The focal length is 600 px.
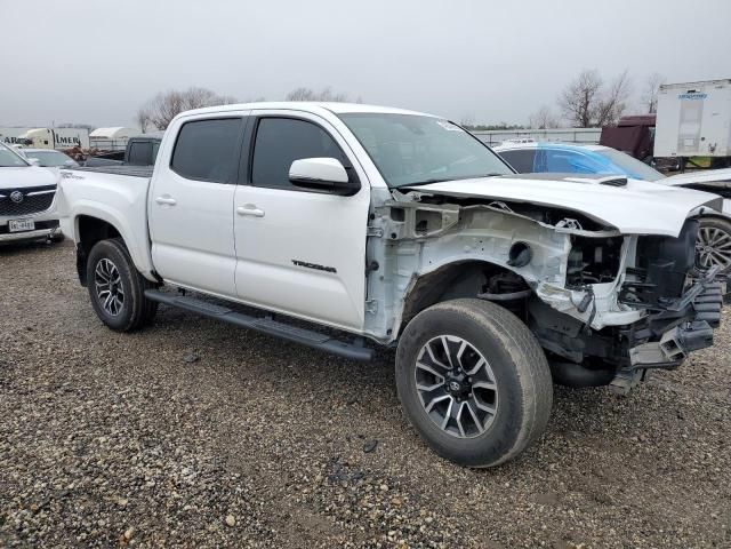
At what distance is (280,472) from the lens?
3.19 m

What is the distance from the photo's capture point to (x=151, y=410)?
12.9 feet

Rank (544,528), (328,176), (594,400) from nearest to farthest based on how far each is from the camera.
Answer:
(544,528) < (328,176) < (594,400)

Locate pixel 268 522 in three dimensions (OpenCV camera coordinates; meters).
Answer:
(-0.45, 1.15, 2.80)

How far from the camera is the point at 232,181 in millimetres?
4191

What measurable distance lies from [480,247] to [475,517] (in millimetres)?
1320

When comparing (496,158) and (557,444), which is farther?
(496,158)

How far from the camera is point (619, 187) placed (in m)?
3.42

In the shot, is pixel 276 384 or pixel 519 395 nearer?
pixel 519 395

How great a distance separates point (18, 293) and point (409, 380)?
565cm

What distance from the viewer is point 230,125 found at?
4.38m

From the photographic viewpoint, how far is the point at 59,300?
6703 mm

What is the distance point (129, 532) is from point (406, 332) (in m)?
1.66

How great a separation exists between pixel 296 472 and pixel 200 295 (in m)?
3.23

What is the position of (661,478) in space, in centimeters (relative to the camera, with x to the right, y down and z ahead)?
(154, 106, 314)

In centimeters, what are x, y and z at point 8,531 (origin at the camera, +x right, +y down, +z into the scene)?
(-161, 116, 272)

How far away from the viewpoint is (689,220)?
3062 millimetres

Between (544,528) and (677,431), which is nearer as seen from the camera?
(544,528)

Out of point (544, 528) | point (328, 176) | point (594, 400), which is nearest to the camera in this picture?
point (544, 528)

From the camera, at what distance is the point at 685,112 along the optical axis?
18.5 m

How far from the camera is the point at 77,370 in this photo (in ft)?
15.1

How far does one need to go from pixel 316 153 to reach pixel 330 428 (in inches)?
67.3

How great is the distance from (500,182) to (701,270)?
1.22 m
